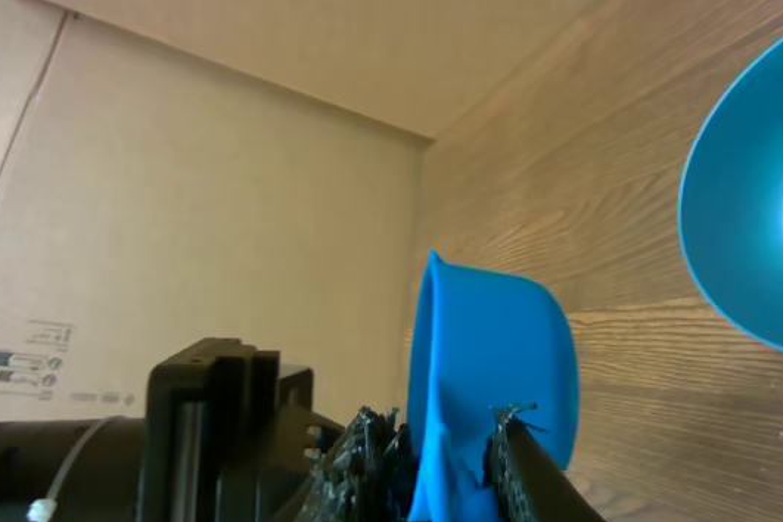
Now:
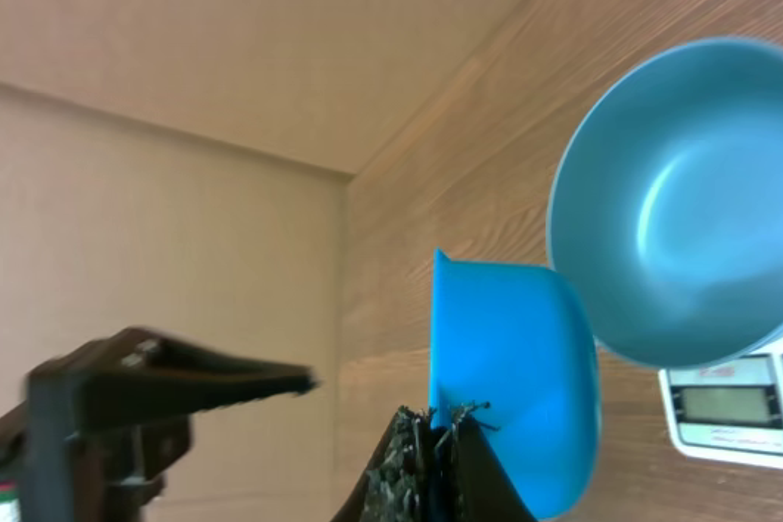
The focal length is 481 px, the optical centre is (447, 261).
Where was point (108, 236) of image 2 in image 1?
[201, 182]
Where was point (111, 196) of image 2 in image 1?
[205, 143]
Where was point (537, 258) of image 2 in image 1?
[641, 234]
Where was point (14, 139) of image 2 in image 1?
[124, 82]
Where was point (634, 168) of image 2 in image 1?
out of view
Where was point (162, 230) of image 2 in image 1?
[250, 180]
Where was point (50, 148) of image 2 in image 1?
[155, 92]
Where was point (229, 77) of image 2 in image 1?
[327, 28]
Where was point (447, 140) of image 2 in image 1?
[543, 106]
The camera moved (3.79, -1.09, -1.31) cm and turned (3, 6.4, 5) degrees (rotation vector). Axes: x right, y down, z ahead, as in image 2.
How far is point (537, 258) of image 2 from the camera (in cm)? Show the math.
In image 1: (641, 234)
Lens distortion: small
With the camera's turn undone = (641, 234) rotated by (-3, -6.4, -5) degrees = (579, 246)
Shift in x = 579 - 537 = 42 px
Pixels from centre = 579 - 447 = 132 px
Depth = (focal length × move right - pixels from centre × move ahead) / shift = (481 × 3.79 - 132 × (-1.31)) / 42 = (1822.99 - (-172.92)) / 42 = 1995.91 / 42 = 47.5 cm
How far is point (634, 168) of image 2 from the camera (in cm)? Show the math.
In image 1: out of view, so can't triangulate
Estimated depth ≈ 31.6 cm
